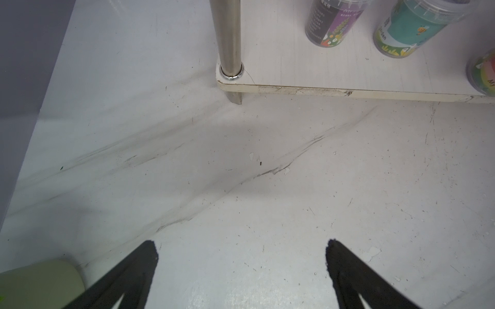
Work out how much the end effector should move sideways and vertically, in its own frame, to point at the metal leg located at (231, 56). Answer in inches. Move the gripper 0.5 inches to the left and 3.5 inches up.
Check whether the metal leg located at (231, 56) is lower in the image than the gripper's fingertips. No.
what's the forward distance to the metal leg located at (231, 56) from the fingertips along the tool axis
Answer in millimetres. Still 147 millimetres.
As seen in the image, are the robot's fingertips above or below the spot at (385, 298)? The robot's fingertips appear above the spot at (385, 298) in the image.
